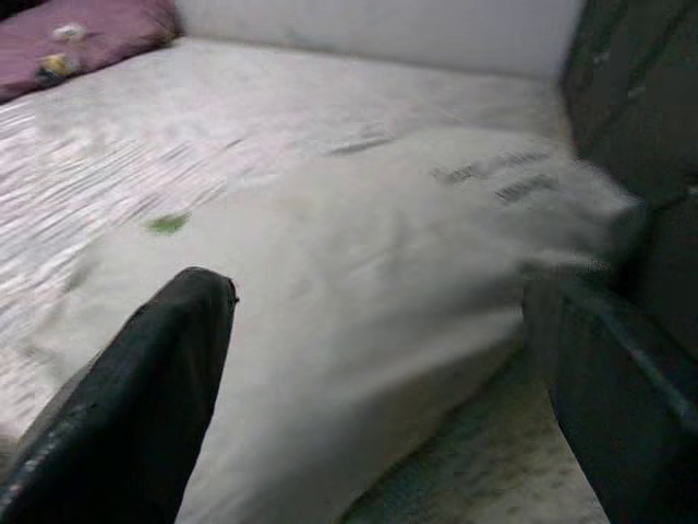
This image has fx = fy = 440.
### checking depth order, the spot at 28,248 or the spot at 520,474 nearer the camera?
spot at 520,474

### camera to the spot at 500,269 distance pls
In cm, please.
36.6

### Along the viewing direction, how far away is the spot at 516,425, in cm?
40.5

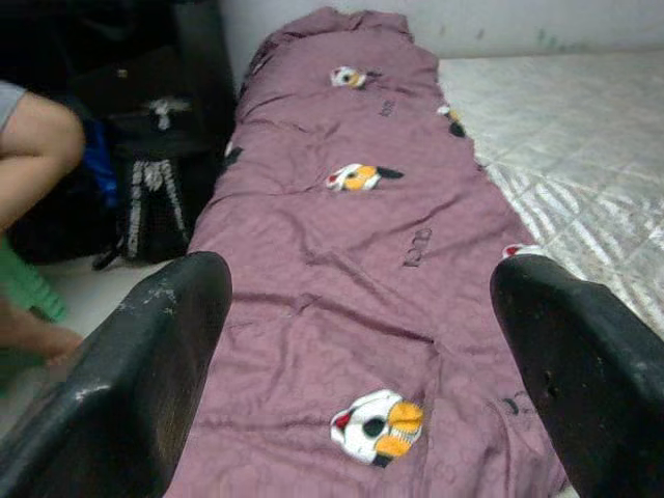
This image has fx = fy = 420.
### checking depth order, the spot at 509,143 or the spot at 417,204 nearer the camera?
spot at 417,204

### camera to the spot at 371,304 distance pls
In cm, please.
49.6

### Along the viewing direction, how far away is the spot at 540,321, in cm?
7.8

